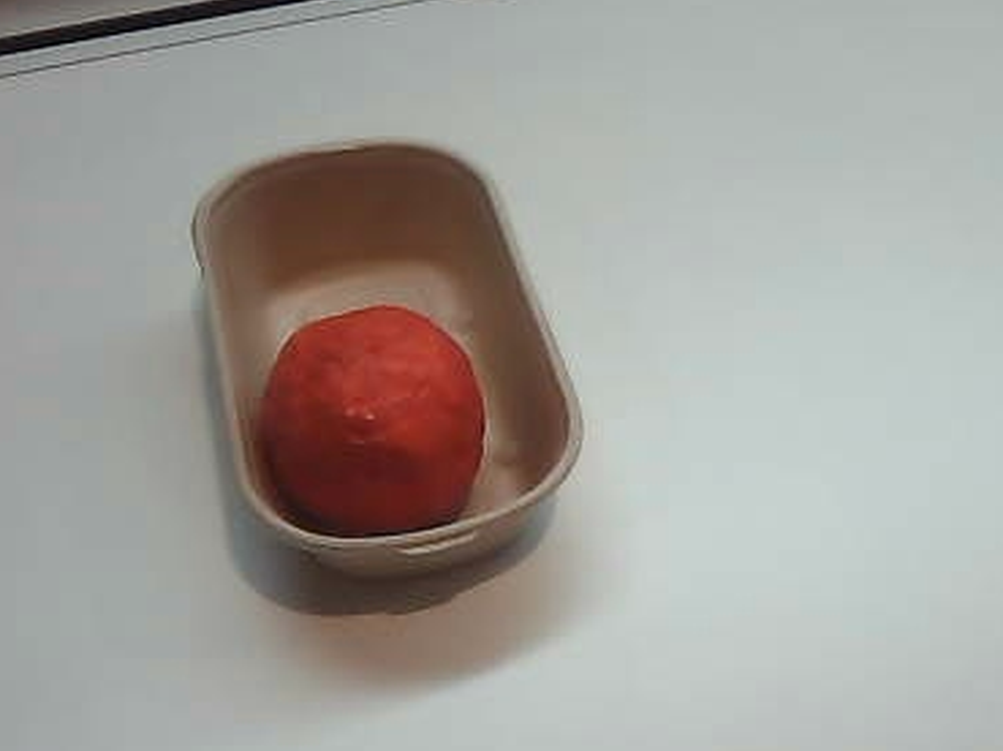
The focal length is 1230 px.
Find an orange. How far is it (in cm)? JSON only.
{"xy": [373, 417], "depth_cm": 38.7}
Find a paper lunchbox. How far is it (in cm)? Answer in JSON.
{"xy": [534, 352], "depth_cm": 44.9}
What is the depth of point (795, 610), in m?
0.439
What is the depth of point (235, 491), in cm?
45.1
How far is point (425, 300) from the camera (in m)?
0.506
